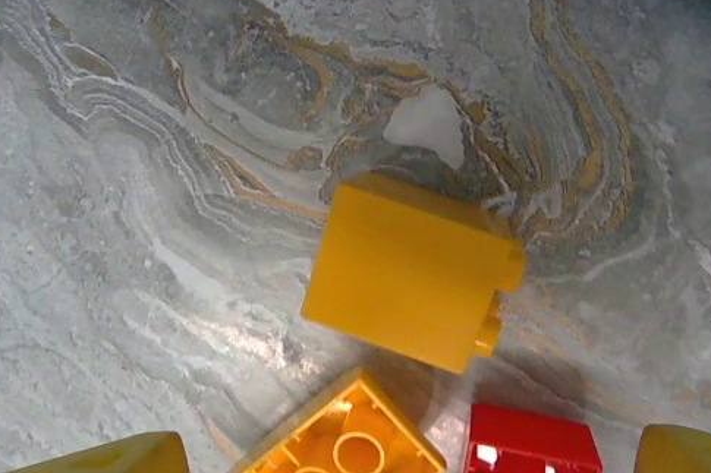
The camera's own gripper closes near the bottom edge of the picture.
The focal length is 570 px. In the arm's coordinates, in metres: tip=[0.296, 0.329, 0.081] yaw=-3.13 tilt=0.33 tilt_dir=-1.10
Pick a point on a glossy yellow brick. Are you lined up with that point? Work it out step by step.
Glossy yellow brick: pixel (348, 459)
Spot straight below the gripper: (434, 380)
Error right in the picture ≈ -0.023 m
Error up in the picture ≈ -0.027 m
Picture right, in the arm's axes = (cos(yaw), sin(yaw)) = (cos(-3.13), sin(-3.13)) = (-1.000, -0.012)
Picture up, in the arm's axes = (-sin(yaw), cos(yaw)) = (0.012, -1.000)
Move = error right × picture right + error up × picture up = -0.023 × (-1.000, -0.012) + (-0.027) × (0.012, -1.000) = (0.023, 0.027) m
Goal = tip + move = (0.296, 0.329) + (0.023, 0.027) = (0.319, 0.356) m
Length of the move = √(0.023² + 0.027²) = 0.035 m
Lined up (within 0.02 m)? 0.035 ≥ 0.02, so no
